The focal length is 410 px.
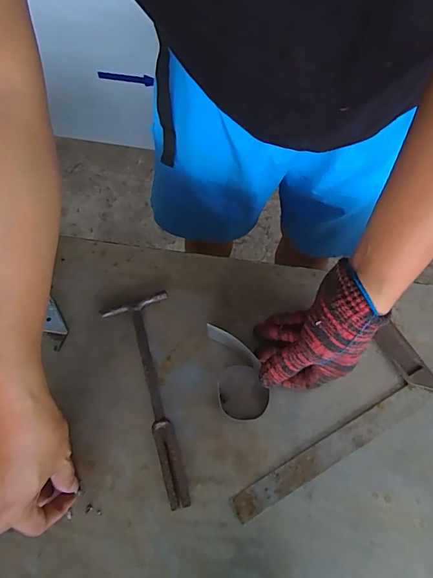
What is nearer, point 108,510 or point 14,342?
point 14,342

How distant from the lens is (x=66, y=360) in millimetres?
464

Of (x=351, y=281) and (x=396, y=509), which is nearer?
(x=351, y=281)

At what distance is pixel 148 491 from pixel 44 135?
34.2 centimetres

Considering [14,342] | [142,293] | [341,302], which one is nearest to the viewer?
[14,342]

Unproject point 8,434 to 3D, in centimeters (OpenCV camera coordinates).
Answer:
(-16.4, 11.5, 32.3)

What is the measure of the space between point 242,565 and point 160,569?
78 millimetres

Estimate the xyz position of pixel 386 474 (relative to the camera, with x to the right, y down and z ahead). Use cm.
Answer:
(17.2, 18.8, 41.5)

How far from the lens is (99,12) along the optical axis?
94.3cm

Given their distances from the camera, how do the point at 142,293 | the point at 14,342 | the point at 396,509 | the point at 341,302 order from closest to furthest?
the point at 14,342 < the point at 341,302 < the point at 396,509 < the point at 142,293

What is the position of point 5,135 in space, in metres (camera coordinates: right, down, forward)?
(-0.146, -0.106, 0.283)

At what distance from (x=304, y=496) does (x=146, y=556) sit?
0.162 meters

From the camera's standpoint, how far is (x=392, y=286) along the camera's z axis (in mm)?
341

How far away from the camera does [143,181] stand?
1471 mm

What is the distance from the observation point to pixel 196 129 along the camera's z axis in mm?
547

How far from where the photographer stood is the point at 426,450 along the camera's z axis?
425 mm

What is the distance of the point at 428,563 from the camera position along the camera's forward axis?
0.388m

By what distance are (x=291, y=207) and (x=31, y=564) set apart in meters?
0.599

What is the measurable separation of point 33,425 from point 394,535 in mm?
350

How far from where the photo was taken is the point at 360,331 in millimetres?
357

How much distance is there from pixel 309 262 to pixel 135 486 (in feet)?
2.081

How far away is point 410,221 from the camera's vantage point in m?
0.318
